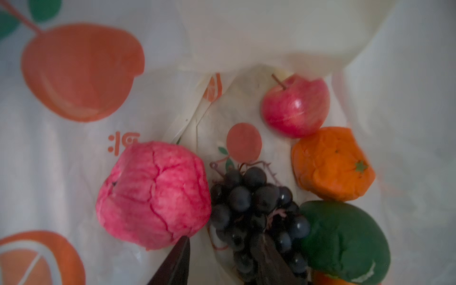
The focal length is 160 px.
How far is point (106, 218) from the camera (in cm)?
9.5
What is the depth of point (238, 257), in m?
0.124
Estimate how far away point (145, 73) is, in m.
0.158
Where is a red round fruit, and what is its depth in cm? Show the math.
Pixel: (294, 106)
Edges: (262, 101), (328, 111)
Apparent span = sqrt((328 - 262)^2 + (111 - 101)^2) = 67 px
Real span ≈ 6.9 cm
Depth = focal length * real span / apparent span = 160 * 6.9 / 67 = 16.5 cm
